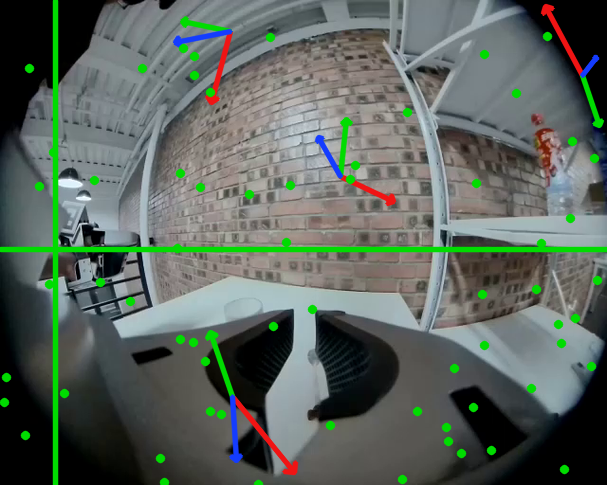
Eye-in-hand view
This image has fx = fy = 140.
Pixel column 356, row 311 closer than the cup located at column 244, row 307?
no

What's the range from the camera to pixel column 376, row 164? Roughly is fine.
roughly 468 millimeters

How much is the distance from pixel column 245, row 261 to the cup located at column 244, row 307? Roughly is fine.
roughly 435 millimeters

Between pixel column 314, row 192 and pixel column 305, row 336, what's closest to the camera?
pixel column 305, row 336

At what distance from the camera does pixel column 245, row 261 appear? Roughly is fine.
roughly 701 millimeters

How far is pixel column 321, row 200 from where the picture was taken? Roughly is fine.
roughly 549 millimeters

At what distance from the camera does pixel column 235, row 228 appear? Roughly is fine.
roughly 712 millimeters

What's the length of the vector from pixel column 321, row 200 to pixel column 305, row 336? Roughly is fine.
roughly 463 millimeters

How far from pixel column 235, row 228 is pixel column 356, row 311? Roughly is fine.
roughly 674 millimeters

